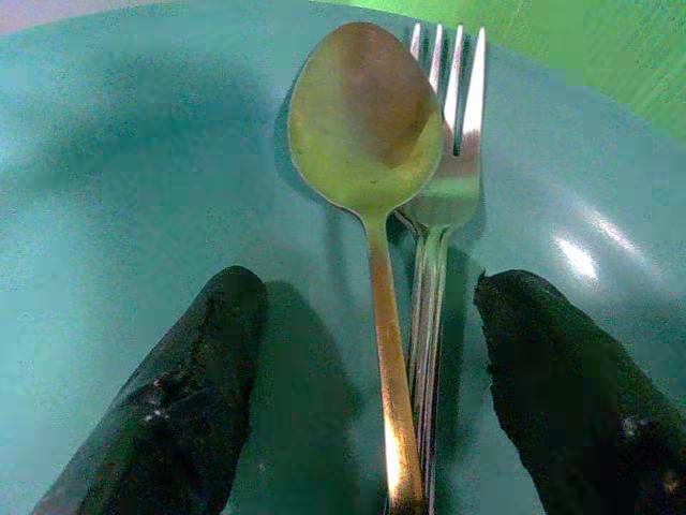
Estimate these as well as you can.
1. Give me the range from the camera to pixel (463, 288). Use cm. Digits only.
10.9
2. The fork at (452, 161) and pixel (611, 455): which of them is farther from the lens?
fork at (452, 161)
3. For this image, determine the depth of the spoon at (364, 102). Use cm. Digits only.
10.9
